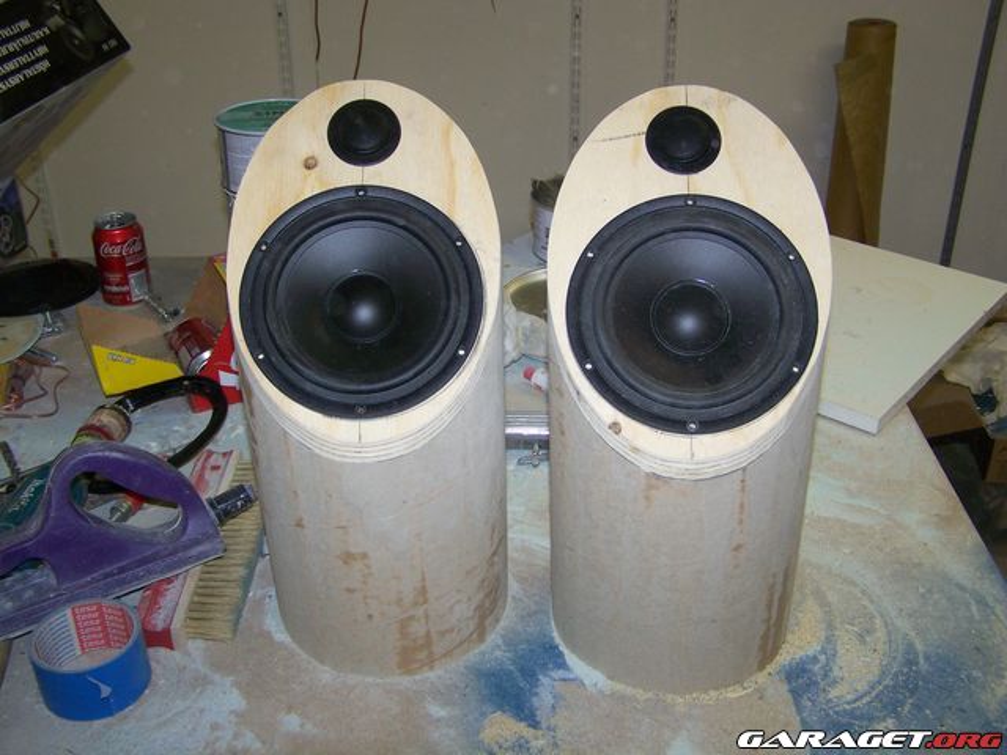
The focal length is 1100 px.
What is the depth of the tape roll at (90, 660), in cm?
88.0
